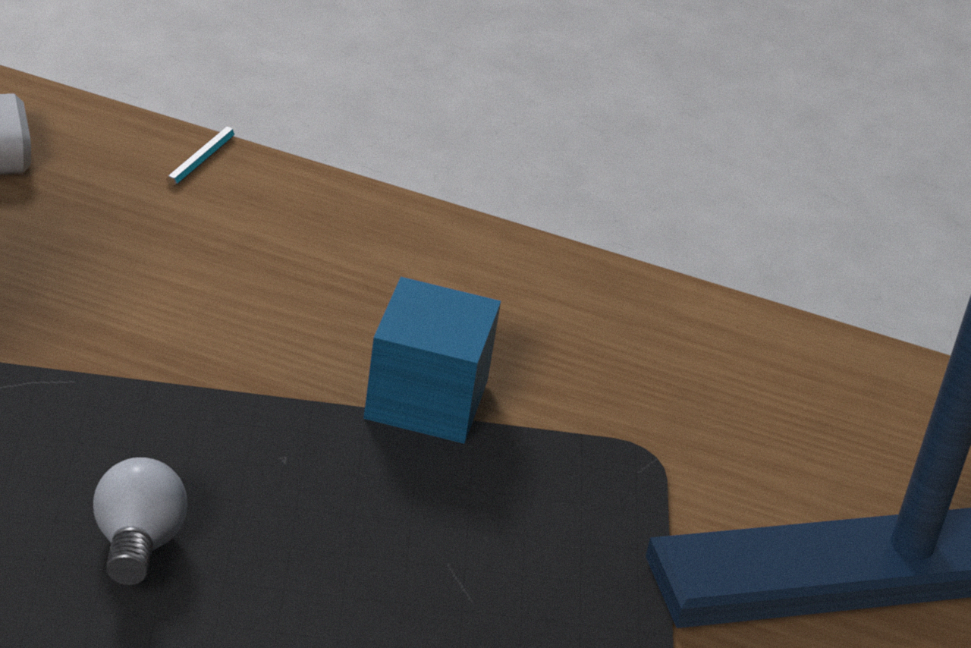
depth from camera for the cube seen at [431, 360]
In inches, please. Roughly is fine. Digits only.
28
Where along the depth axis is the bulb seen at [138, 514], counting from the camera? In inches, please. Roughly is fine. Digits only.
25
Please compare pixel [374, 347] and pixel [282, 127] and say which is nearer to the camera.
pixel [374, 347]
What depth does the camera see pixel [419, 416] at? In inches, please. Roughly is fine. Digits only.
28
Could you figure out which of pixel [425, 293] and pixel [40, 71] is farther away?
pixel [40, 71]
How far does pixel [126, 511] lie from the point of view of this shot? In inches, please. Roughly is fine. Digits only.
25
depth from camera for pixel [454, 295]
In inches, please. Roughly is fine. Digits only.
28
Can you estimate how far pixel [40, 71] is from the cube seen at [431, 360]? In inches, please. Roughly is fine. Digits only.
54
